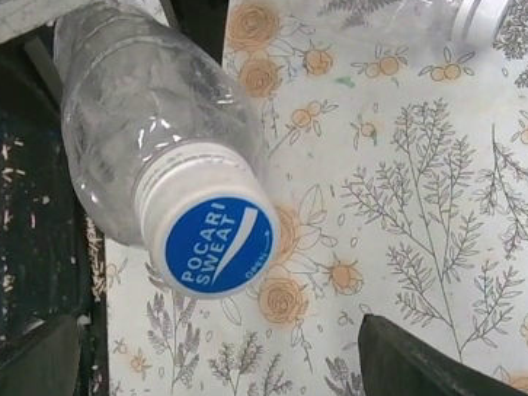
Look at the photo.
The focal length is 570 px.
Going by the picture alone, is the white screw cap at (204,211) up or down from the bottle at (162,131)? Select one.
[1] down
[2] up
[1]
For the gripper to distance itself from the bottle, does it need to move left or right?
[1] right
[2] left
[1]
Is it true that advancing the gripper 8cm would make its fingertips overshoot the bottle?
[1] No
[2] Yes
[2]
